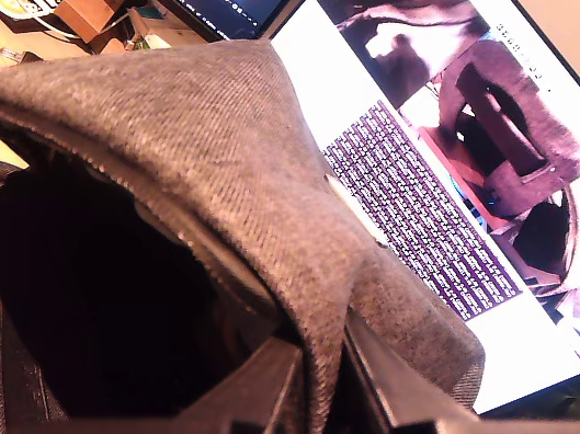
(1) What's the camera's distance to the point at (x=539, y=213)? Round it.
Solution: The camera is 52 centimetres from the point at (x=539, y=213).
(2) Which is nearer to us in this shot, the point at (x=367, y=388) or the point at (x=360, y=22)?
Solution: The point at (x=367, y=388) is nearer.
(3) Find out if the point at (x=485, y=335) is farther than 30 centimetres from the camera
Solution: Yep
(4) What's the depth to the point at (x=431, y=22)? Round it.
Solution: I'd say 54 centimetres.
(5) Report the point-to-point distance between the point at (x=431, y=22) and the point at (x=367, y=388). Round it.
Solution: I'd say 53 centimetres.
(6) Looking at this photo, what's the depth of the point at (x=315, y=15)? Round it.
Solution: Roughly 61 centimetres from the viewpoint.
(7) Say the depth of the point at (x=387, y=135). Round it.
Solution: Estimated at 59 centimetres.
